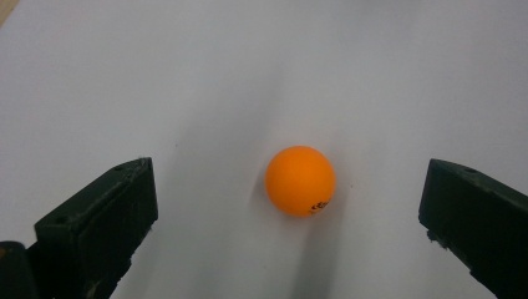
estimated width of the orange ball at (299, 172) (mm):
37
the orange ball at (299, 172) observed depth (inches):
5.7
